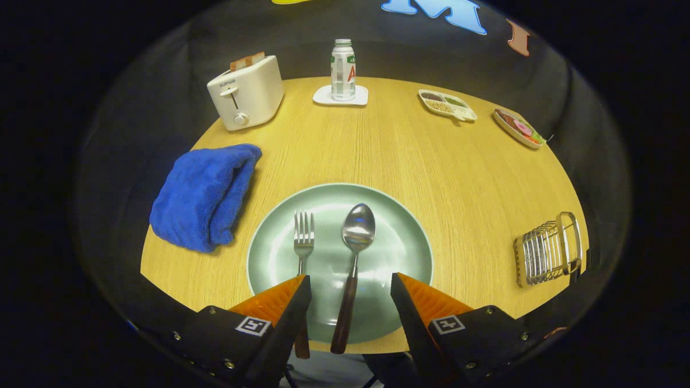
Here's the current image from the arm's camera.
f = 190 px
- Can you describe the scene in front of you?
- I see a light wooden table with a pale green plate holding a fork and a spoon. Around it are a folded blue towel, a white toaster with bread in it, a white bottle or can on a small white base, some food items and a metal wire rack. The background is dark, with colourful letters near the top.
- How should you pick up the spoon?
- Grip it gently by its dark handle and lift it straight up so it doesn't scrape the plate.
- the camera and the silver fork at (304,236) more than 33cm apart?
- Nope
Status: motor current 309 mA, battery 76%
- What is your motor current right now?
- 309 mA
